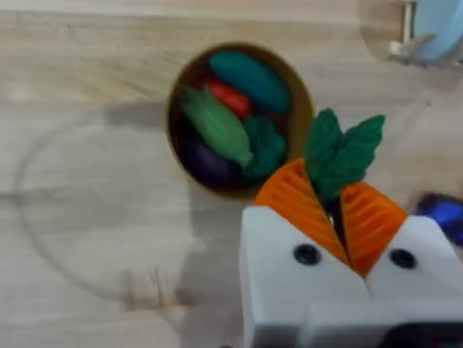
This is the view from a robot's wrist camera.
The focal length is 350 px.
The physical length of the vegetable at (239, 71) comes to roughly four inches.
